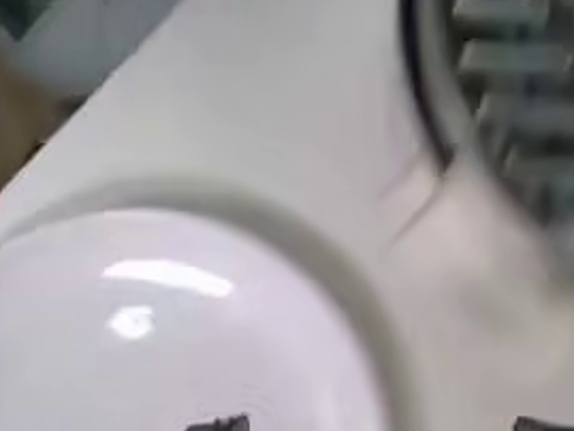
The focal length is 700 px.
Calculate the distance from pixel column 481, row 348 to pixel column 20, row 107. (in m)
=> 1.029
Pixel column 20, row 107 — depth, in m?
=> 1.253
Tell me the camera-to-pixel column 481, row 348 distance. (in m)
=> 0.446
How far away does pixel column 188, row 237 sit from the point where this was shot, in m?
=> 0.431
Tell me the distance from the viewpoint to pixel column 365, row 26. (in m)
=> 0.458
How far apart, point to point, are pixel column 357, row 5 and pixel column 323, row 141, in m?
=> 0.091
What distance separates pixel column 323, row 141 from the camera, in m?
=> 0.457
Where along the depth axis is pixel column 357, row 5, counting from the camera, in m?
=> 0.459
